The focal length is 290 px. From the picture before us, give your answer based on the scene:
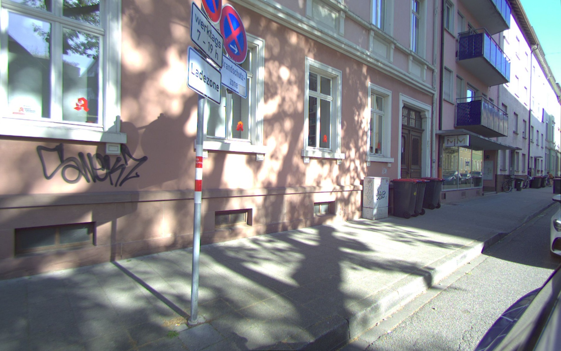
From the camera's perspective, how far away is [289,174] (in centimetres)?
606

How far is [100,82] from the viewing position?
3952mm

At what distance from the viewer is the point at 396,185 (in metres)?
8.29

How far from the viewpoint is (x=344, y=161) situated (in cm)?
732

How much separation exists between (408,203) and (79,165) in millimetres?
7635

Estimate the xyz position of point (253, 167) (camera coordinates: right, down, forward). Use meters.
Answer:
(-0.44, -0.08, 5.44)

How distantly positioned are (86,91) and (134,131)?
96 centimetres

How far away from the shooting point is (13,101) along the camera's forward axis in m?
3.34

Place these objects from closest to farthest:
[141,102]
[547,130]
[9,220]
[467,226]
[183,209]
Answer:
1. [9,220]
2. [141,102]
3. [183,209]
4. [467,226]
5. [547,130]

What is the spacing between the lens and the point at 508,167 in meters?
19.5

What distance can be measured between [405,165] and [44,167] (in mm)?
9671

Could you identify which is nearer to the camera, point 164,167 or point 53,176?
point 53,176

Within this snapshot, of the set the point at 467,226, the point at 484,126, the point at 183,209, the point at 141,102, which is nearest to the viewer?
the point at 141,102

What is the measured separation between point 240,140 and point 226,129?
0.36m

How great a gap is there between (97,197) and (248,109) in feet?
9.86

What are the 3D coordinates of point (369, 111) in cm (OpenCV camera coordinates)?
(256, -163, 803)

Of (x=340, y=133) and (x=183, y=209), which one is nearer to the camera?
(x=183, y=209)

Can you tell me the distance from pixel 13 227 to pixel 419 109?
11.5 m

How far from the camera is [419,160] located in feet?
35.3

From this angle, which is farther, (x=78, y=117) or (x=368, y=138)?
(x=368, y=138)

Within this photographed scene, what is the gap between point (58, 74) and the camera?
4.00m

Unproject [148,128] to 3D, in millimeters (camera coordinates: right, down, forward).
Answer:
(-1866, -609, 4235)

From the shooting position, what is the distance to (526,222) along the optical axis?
28.2 feet
